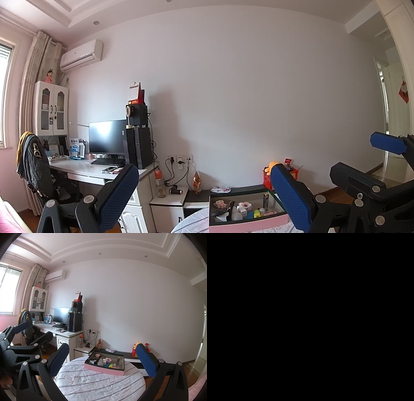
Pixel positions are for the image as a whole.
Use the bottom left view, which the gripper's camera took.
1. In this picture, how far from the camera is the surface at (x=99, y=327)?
Looks like 166.6 centimetres.
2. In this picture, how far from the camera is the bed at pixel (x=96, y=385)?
Looks like 34.1 centimetres.
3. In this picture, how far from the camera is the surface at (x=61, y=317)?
Looks like 169.7 centimetres.
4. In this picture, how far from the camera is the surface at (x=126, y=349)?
Looks like 154.5 centimetres.
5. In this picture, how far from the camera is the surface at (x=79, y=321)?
Looks like 158.3 centimetres.
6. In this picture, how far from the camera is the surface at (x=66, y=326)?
Looks like 172.2 centimetres.
